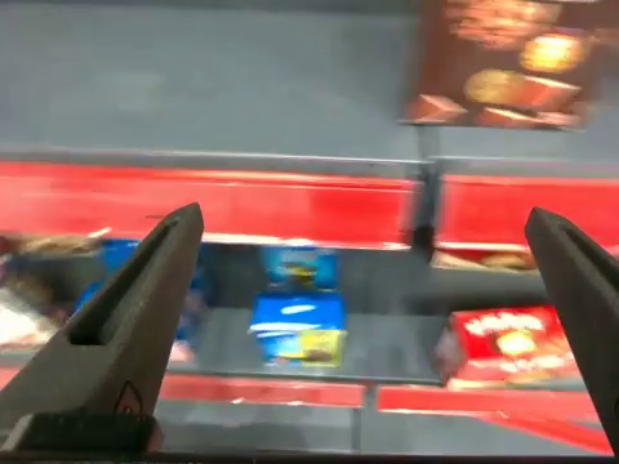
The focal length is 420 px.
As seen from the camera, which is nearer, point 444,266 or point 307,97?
point 307,97

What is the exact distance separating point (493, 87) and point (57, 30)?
28.5cm

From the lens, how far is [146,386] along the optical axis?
8.7 cm

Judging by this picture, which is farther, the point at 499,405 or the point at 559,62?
the point at 499,405

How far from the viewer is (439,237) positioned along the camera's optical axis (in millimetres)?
224

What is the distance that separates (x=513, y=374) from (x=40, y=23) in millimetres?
569

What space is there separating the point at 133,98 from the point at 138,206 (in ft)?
0.226

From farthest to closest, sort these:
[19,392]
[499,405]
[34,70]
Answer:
[499,405] → [34,70] → [19,392]

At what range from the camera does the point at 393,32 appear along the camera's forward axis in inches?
10.87

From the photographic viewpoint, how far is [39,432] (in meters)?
0.061

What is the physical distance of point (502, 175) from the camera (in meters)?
0.204

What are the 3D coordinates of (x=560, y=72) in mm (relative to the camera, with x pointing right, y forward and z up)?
(117, 188, 75)

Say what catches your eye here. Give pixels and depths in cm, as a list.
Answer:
- brown box [506, 58]: 18.6 cm

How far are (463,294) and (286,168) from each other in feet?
1.555

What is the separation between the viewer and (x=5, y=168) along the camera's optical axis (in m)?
0.226

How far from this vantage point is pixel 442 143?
0.706 feet

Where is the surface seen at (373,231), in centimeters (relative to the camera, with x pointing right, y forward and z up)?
(3.5, 22.4, 0.0)

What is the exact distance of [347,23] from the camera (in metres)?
0.284
